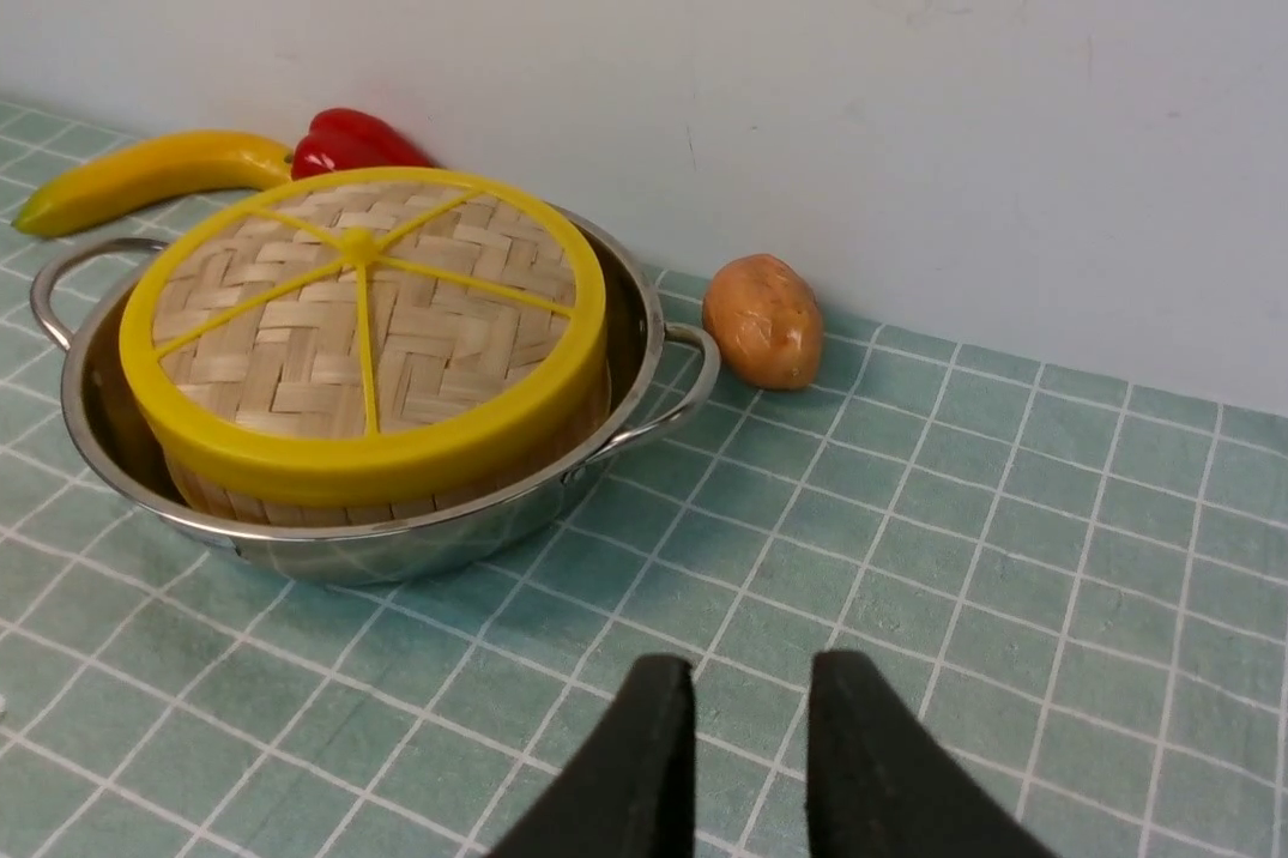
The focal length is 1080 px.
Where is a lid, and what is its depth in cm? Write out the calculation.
Location: (361, 333)
Edge pixels: (123, 365), (603, 310)
Size in pixels = sqrt((603 - 123)^2 + (365 - 310)^2) = 483 px
Real size: about 21.6 cm
Depth = focal length * real size / size in pixels = 1080 * 21.6 / 483 = 48.3 cm
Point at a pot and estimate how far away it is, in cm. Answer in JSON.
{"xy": [403, 549], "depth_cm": 46.0}
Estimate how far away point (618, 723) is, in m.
0.099
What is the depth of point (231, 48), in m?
0.727
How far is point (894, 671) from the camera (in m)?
0.488
